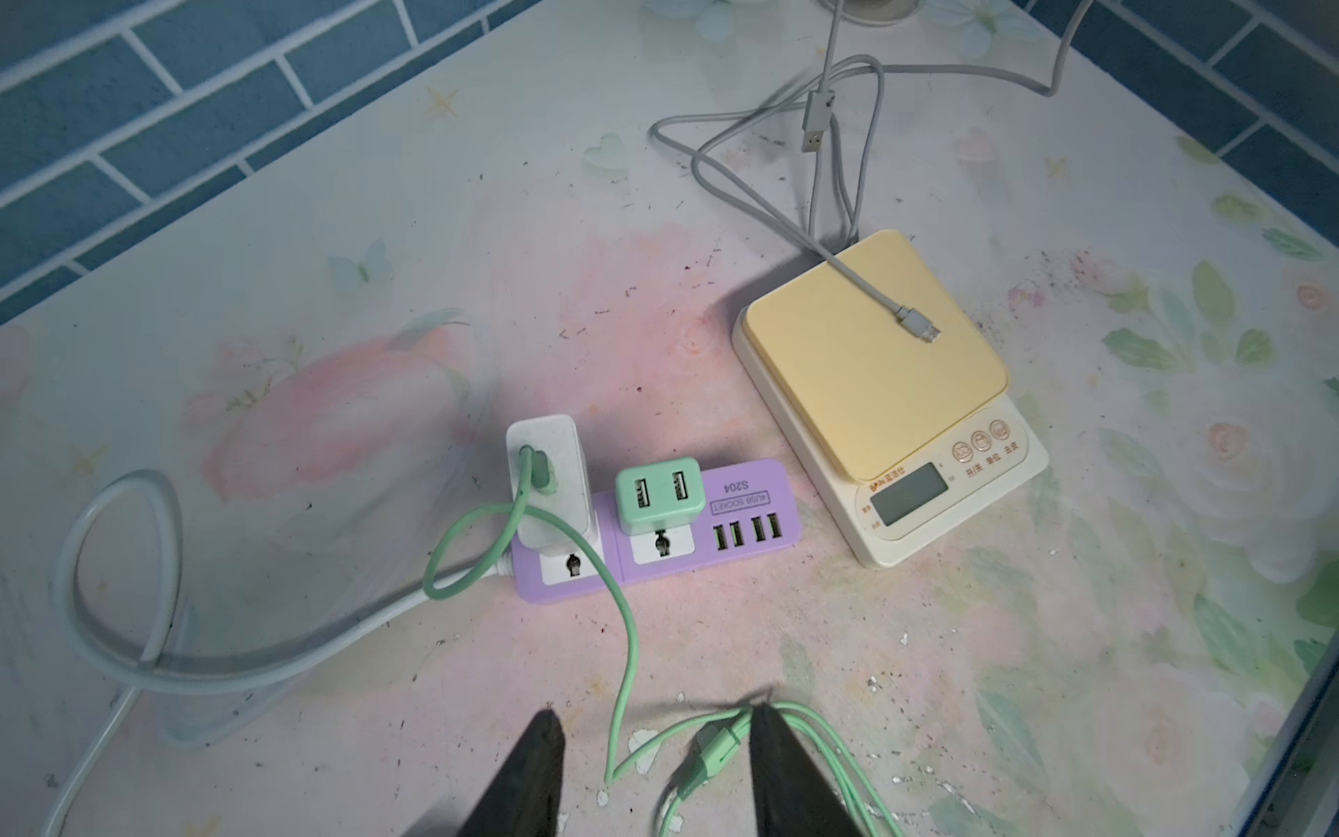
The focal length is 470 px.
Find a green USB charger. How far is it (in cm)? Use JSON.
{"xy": [657, 492], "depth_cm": 21.7}
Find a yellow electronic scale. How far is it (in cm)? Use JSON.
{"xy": [913, 440], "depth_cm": 27.3}
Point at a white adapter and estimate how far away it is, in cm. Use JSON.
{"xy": [551, 431], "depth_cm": 21.0}
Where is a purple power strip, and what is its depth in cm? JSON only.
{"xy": [750, 492], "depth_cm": 26.4}
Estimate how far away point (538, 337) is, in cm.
31.4
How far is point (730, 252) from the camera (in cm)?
33.7
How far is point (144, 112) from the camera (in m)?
0.278
